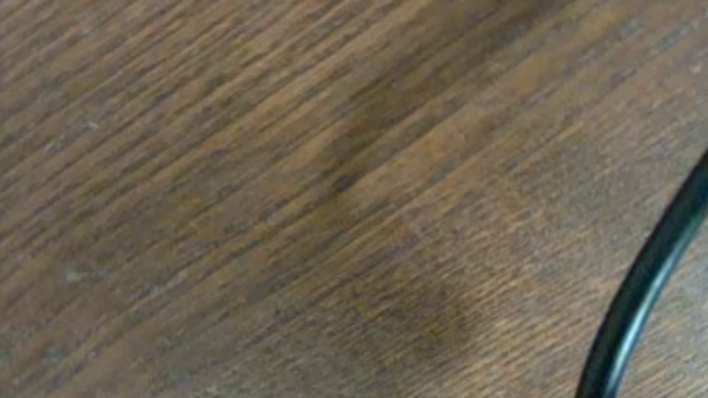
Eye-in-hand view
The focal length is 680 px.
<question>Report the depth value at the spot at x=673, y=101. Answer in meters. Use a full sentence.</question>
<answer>Looking through the camera, the spot at x=673, y=101 is about 0.116m away.</answer>
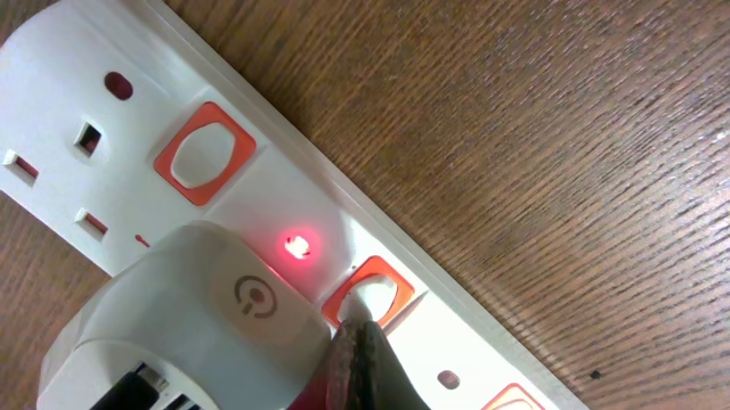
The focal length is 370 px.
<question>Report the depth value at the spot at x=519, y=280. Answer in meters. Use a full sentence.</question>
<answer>Looking through the camera, the spot at x=519, y=280 is about 0.112m away.</answer>
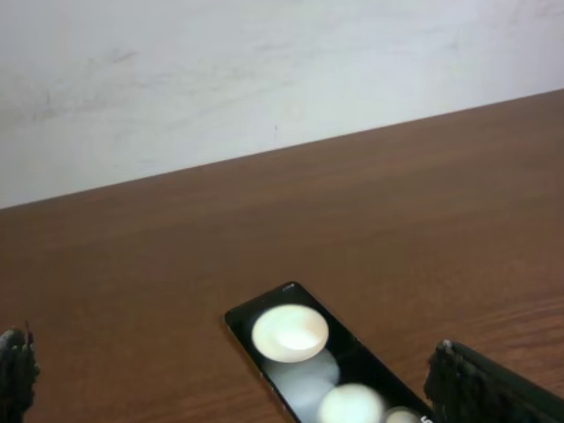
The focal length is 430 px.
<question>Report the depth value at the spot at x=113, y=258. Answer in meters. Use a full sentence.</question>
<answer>Looking through the camera, the spot at x=113, y=258 is about 0.441m away.</answer>
